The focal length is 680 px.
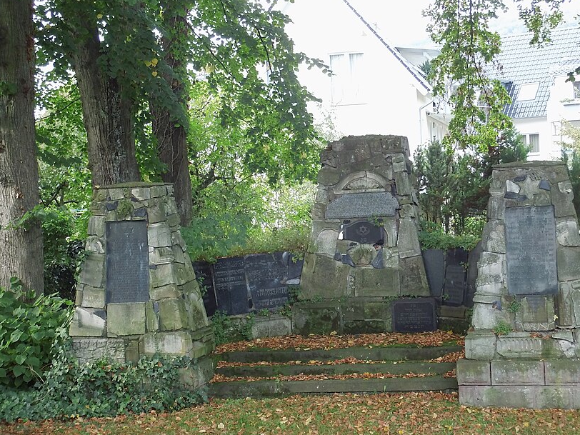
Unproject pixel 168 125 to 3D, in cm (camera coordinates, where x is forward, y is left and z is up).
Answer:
(1126, 194, 148)

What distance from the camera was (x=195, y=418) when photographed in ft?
22.2

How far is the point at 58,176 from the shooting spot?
45.3 ft

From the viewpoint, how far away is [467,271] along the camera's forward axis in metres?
8.96

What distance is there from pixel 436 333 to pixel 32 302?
195 inches

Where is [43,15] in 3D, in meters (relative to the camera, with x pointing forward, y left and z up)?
(9.69, 3.32, 2.73)

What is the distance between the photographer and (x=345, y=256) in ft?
30.6

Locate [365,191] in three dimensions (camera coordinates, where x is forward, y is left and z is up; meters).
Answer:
(9.35, -1.04, 0.36)

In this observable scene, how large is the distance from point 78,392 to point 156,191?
2262mm

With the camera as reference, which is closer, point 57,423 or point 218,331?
point 57,423

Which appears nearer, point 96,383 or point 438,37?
point 96,383

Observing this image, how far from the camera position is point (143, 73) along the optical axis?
9.11 metres

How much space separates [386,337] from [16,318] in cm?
435

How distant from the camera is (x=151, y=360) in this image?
732cm

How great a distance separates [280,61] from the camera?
36.6 feet

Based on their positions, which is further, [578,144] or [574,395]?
[578,144]

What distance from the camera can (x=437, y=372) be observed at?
7.29 metres

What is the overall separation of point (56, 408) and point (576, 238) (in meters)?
5.47

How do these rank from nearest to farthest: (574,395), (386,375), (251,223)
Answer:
(574,395), (386,375), (251,223)

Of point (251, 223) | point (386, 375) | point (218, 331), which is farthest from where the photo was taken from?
point (251, 223)

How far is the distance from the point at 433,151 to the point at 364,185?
705 centimetres

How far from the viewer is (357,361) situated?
307 inches

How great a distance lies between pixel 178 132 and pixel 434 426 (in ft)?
22.9
